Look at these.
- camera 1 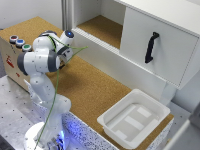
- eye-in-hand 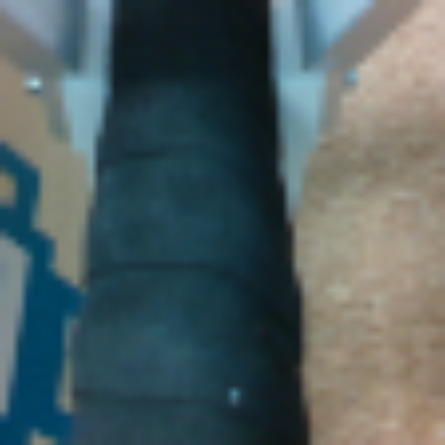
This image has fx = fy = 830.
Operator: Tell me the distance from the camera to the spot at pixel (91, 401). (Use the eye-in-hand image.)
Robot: Depth: 10.9 cm.
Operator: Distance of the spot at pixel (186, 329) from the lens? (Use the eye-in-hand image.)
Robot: The spot at pixel (186, 329) sits about 10.9 cm away.
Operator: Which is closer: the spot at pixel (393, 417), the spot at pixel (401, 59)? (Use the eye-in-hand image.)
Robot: The spot at pixel (393, 417) is in front.
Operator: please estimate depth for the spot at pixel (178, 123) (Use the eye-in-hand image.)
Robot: Looks like 13.0 cm.
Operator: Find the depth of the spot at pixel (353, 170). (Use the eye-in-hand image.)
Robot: Roughly 28.0 cm from the viewpoint.
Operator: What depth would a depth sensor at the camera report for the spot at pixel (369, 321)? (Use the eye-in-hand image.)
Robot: The spot at pixel (369, 321) sits about 25.4 cm away.
